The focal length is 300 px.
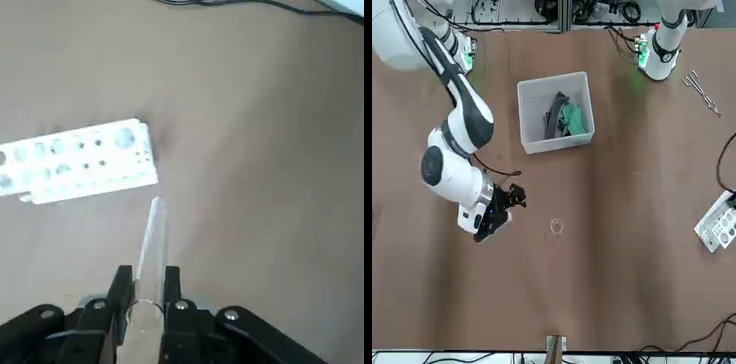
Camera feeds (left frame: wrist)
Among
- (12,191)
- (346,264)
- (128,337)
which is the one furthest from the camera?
(346,264)

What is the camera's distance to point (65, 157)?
39.5 cm

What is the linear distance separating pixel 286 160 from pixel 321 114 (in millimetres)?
87

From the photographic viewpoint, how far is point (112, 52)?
466 mm

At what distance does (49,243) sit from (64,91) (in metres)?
0.267

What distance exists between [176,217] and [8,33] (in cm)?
41.1

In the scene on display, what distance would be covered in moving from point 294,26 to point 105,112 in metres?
0.322

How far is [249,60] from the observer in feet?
1.520

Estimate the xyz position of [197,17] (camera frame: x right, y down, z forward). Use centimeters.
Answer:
(2.4, -25.3, 45.7)

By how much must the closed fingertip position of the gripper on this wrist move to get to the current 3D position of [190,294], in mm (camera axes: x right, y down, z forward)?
(32, 147, 365)

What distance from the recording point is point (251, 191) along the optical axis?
1.610 ft

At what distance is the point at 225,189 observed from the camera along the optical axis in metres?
0.492

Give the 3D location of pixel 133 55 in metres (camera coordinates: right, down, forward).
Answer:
(-0.078, -0.202, 0.465)

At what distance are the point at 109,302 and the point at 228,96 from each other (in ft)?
1.365

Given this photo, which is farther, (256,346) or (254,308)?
(254,308)

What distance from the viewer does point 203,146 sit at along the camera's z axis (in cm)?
48.3

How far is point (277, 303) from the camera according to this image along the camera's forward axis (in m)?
0.517

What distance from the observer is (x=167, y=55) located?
0.464 m

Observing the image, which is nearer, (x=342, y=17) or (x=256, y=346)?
(x=256, y=346)

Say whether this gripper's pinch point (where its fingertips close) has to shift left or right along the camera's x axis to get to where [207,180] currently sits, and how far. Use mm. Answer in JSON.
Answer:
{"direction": "right", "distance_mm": 59}

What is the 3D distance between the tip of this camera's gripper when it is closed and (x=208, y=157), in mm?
349

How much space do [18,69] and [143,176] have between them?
0.274 meters

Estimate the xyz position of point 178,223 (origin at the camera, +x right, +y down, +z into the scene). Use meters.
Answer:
(-0.008, 0.071, 0.502)

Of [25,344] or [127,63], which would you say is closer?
[25,344]

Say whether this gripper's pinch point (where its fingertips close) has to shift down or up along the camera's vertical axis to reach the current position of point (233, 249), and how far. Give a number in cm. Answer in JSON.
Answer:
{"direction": "down", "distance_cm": 6.2}

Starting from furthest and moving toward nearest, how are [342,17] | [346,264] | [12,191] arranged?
[346,264]
[342,17]
[12,191]

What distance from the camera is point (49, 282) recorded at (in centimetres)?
52.4
